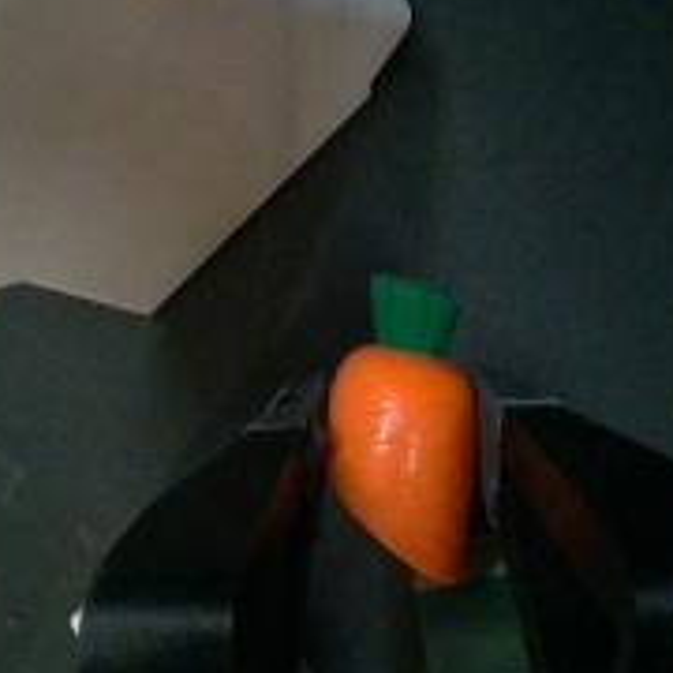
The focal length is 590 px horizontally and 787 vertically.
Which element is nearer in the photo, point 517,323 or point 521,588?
point 521,588

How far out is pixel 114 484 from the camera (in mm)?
195

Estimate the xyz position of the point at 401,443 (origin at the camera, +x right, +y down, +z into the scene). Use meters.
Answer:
(0.014, 0.016, 0.120)

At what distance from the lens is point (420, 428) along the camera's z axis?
120mm

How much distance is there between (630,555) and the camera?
0.233 ft

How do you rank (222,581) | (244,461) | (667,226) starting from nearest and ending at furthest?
(222,581) < (244,461) < (667,226)

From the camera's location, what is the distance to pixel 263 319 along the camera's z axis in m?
0.191

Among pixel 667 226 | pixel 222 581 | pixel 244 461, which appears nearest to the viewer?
pixel 222 581

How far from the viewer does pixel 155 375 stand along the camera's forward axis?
0.639 ft

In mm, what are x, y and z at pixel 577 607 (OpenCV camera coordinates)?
(45, 38, 107)

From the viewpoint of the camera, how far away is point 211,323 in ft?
0.634

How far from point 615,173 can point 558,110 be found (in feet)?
0.076

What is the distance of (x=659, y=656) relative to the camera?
69mm

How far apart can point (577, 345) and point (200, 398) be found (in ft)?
0.392

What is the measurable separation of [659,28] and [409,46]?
79mm

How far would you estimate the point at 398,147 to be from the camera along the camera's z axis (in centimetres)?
18.8

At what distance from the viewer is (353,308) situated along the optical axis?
0.187 metres

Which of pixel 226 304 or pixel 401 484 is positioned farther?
pixel 226 304

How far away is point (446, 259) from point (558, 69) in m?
0.058

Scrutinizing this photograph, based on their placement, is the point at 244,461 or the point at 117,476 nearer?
the point at 244,461

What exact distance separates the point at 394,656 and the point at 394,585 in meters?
0.016

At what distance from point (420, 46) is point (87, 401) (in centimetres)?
14.0

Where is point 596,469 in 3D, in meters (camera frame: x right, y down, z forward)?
(0.040, 0.015, 0.088)
